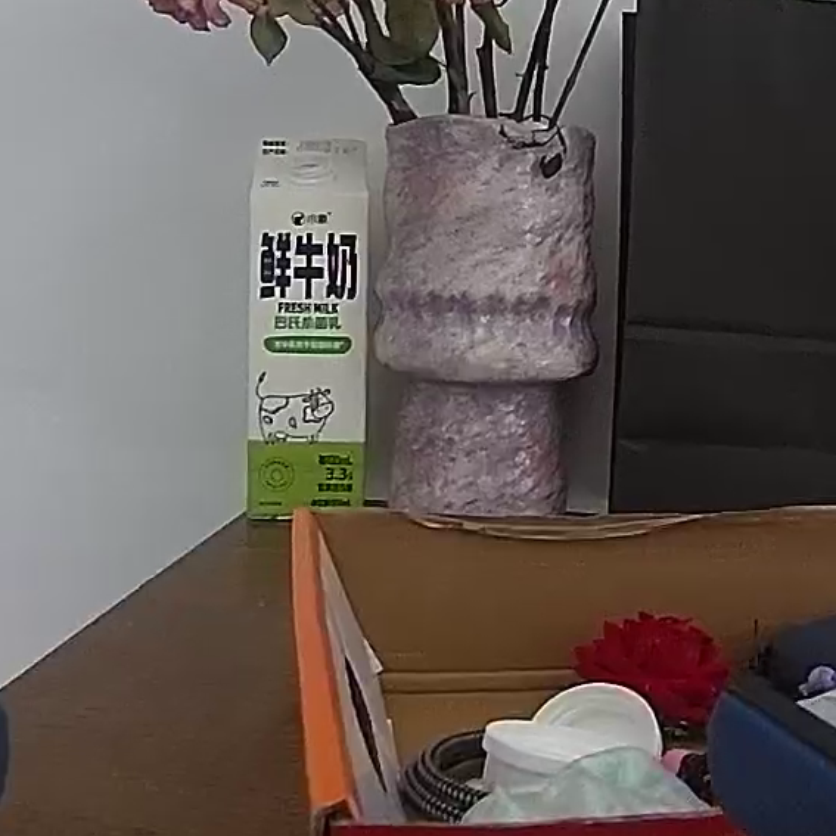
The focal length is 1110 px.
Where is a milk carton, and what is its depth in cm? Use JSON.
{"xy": [308, 333], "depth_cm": 65.8}
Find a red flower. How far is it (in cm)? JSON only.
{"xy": [646, 659], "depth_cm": 36.1}
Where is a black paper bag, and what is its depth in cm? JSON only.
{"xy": [833, 260], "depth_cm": 57.4}
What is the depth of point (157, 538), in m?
0.806
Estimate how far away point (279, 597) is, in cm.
52.6
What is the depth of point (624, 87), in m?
0.625
